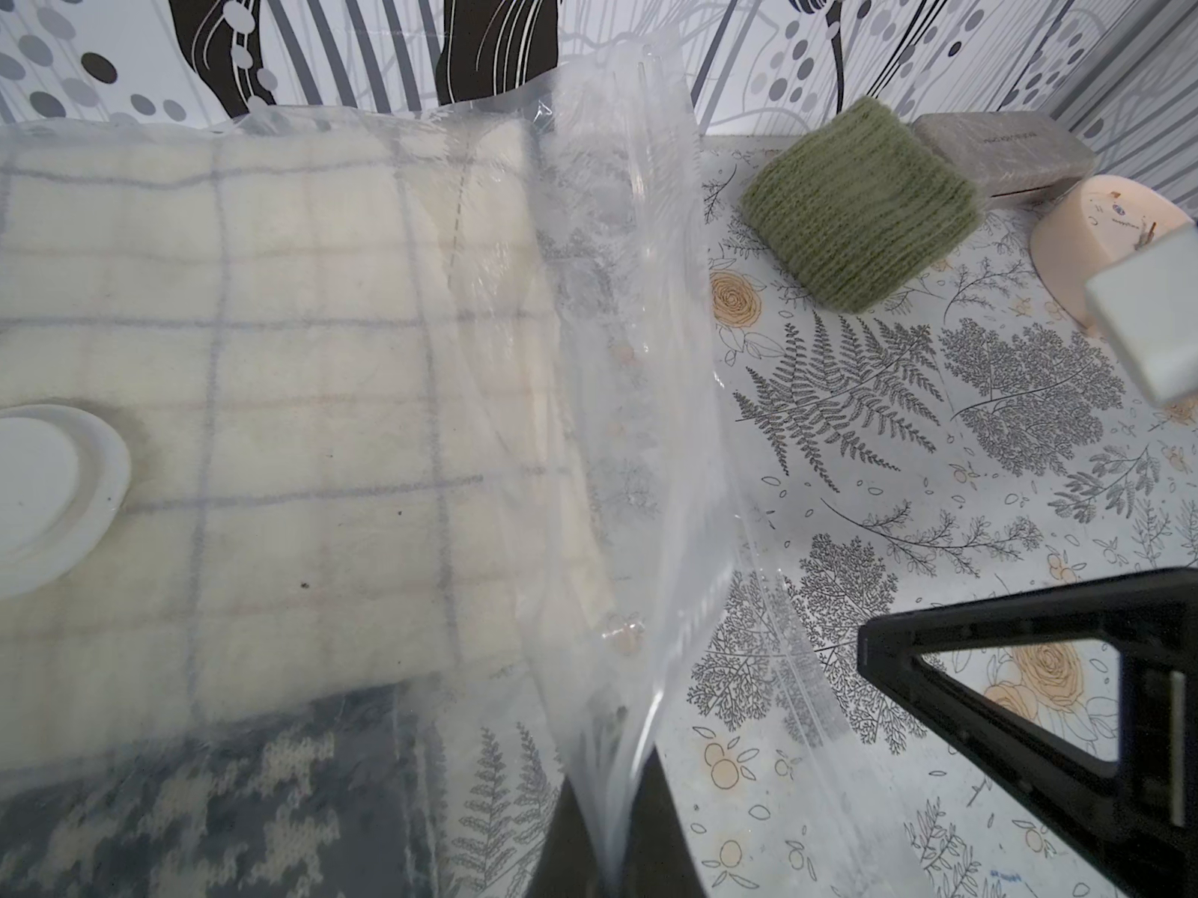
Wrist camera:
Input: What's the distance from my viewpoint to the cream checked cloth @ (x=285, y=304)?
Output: Looks like 18.6 cm.
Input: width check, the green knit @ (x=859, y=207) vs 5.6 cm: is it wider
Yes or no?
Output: Yes
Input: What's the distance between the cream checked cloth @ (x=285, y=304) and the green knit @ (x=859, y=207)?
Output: 29.2 cm or so.
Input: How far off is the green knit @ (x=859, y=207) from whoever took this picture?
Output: Around 28.8 cm.
